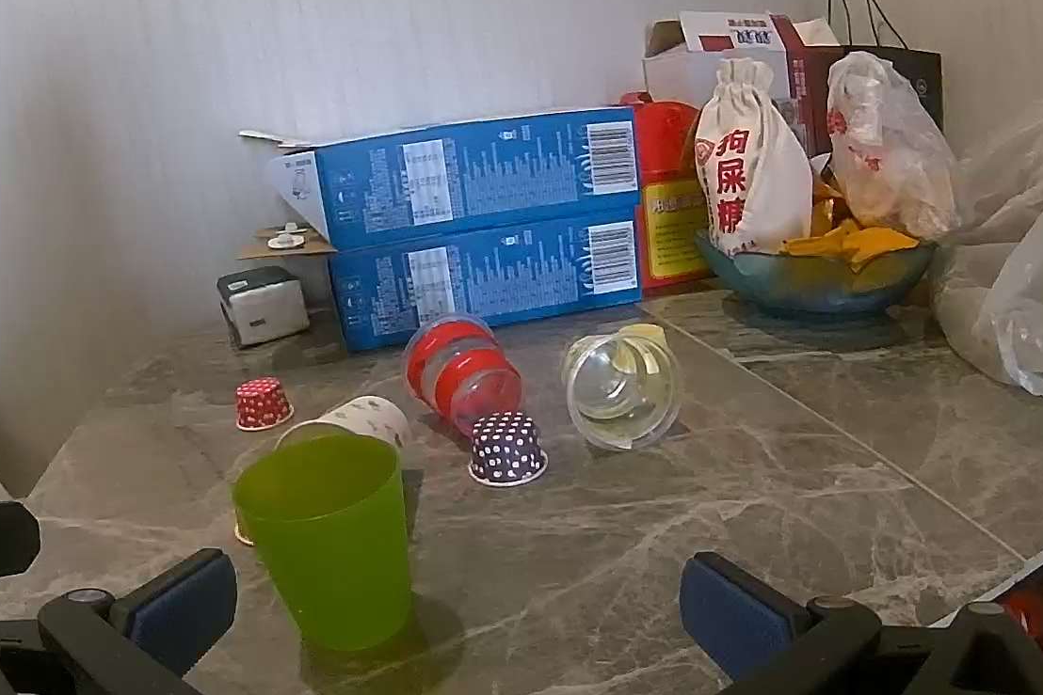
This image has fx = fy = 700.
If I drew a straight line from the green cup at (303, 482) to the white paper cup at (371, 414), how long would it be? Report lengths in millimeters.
roughly 106 mm
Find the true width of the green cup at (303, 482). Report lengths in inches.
2.5 in wide.
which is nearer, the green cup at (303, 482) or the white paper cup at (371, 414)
I'd say the green cup.
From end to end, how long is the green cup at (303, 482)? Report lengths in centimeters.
It measures roughly 9.9 cm.
